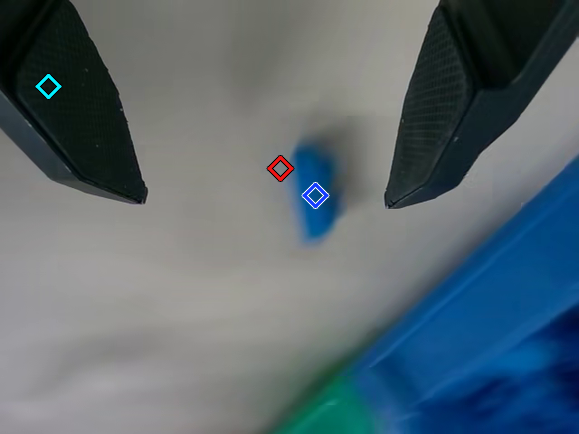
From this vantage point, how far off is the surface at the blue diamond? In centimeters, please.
13.2
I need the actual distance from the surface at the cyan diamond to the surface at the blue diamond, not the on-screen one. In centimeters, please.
8.9
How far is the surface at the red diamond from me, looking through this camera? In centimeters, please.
13.2
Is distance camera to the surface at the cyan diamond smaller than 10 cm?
yes
